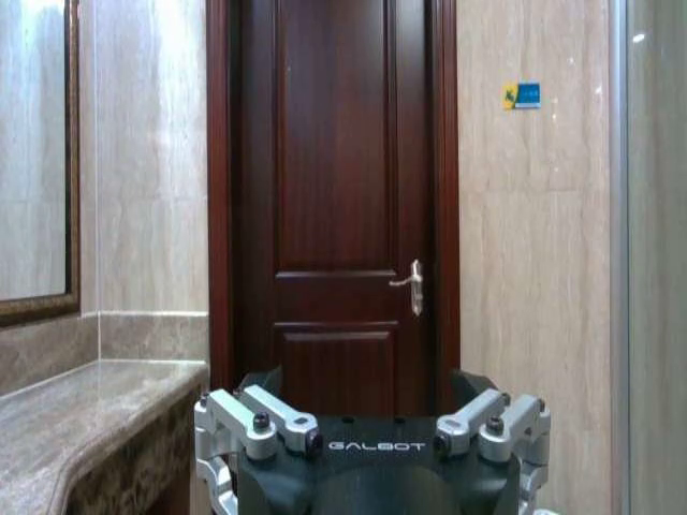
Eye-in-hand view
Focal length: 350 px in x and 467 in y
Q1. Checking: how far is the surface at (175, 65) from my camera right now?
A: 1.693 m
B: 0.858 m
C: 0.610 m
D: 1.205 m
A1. D

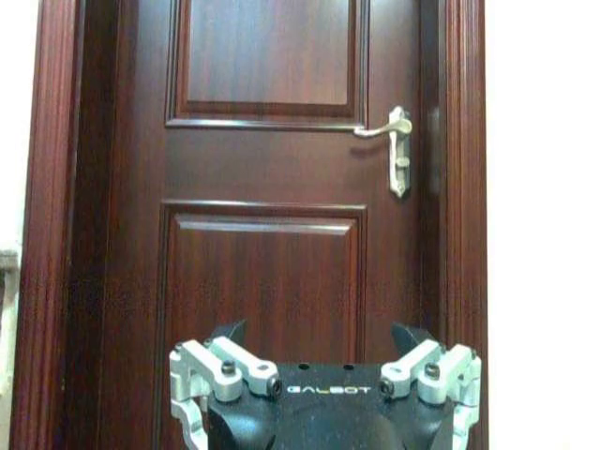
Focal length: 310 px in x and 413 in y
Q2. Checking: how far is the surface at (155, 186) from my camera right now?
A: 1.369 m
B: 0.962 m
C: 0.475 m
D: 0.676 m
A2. D

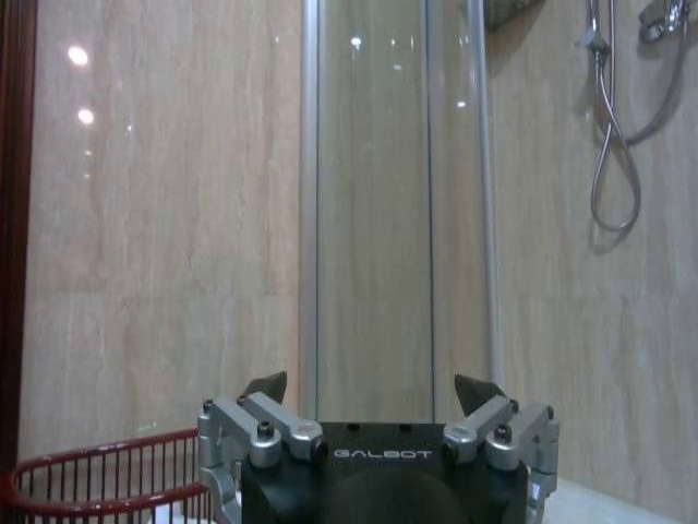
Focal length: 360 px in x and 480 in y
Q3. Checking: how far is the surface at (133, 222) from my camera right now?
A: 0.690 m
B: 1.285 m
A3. A

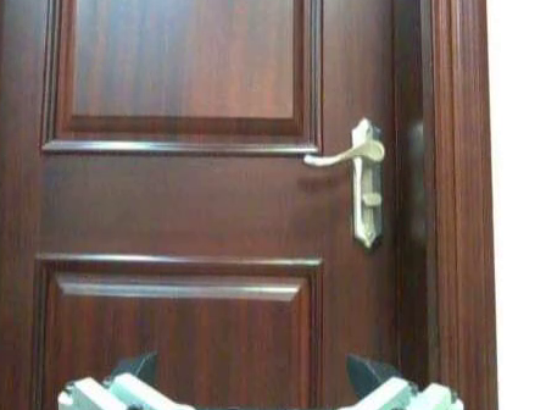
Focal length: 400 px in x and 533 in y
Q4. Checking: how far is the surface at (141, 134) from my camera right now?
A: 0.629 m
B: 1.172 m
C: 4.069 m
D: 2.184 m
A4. A

